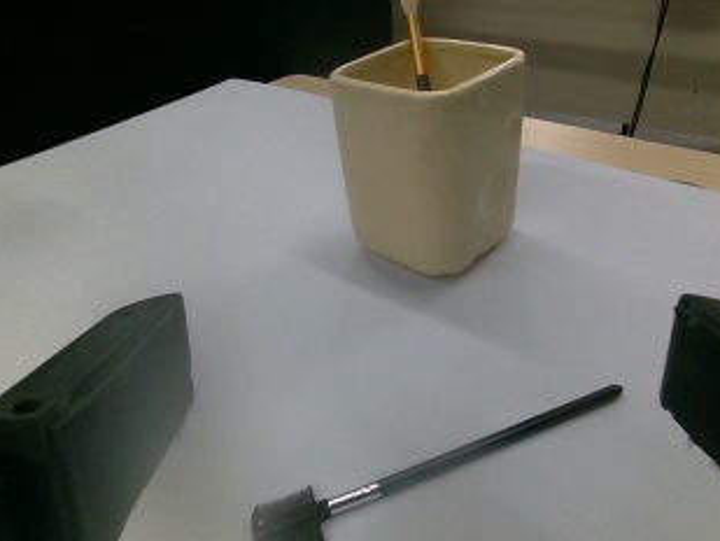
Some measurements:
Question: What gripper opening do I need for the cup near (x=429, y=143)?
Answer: Around 9.7 cm, I'd say.

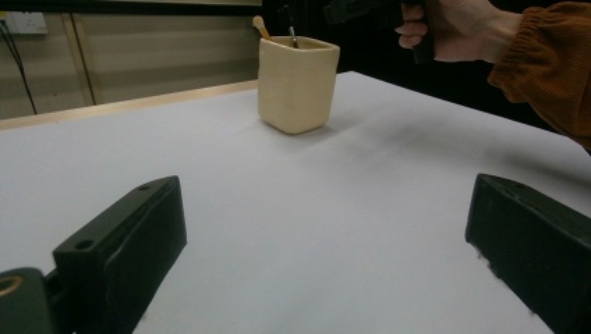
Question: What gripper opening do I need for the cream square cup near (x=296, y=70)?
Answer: Around 10.0 cm, I'd say.

